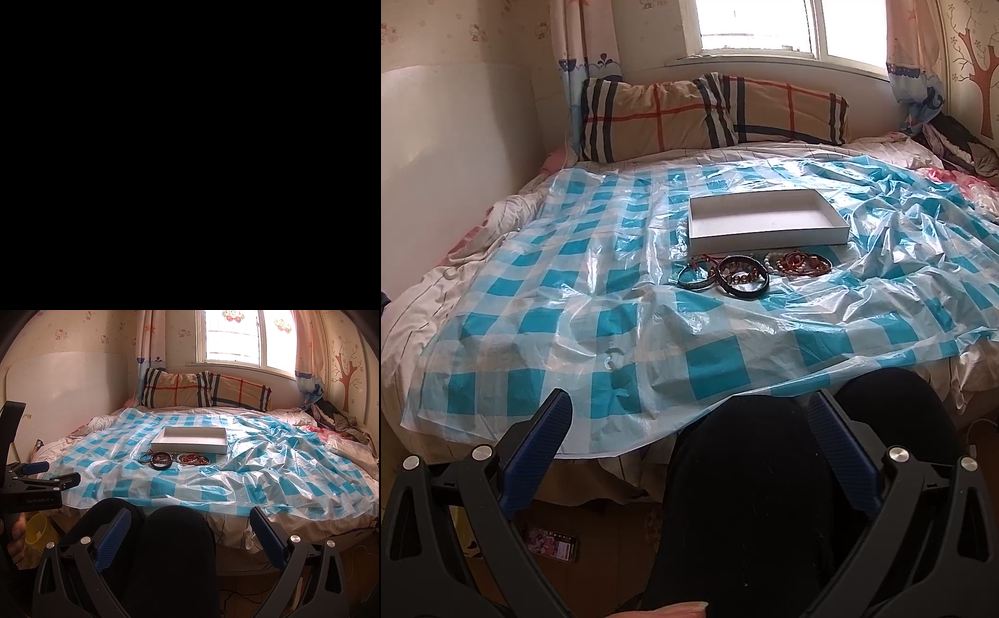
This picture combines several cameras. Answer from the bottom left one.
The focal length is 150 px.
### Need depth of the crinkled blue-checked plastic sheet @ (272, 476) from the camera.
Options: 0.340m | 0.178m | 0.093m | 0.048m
0.340m

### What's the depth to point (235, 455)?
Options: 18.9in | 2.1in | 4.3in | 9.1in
18.9in

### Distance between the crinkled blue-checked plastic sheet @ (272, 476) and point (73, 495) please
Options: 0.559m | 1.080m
0.559m

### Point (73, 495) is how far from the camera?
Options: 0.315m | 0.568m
0.315m

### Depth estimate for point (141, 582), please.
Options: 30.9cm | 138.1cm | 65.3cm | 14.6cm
14.6cm

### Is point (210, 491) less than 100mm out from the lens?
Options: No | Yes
No

